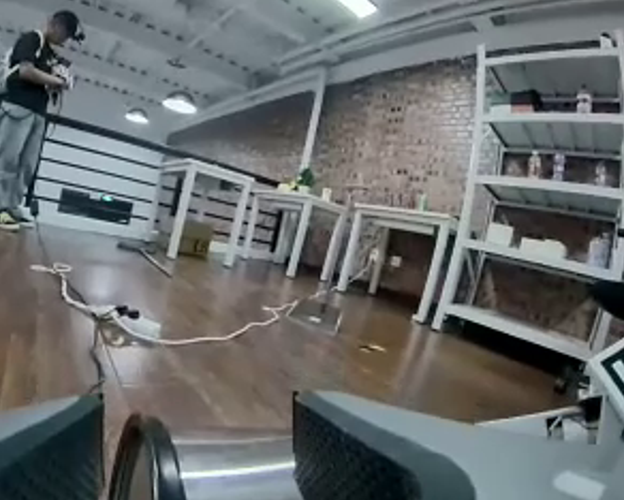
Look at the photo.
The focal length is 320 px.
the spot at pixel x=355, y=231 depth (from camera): 111 in
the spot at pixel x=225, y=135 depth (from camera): 216 in
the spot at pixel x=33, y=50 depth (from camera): 49 in
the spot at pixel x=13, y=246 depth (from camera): 44 in
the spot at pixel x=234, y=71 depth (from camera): 188 in
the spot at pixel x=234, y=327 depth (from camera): 44 in
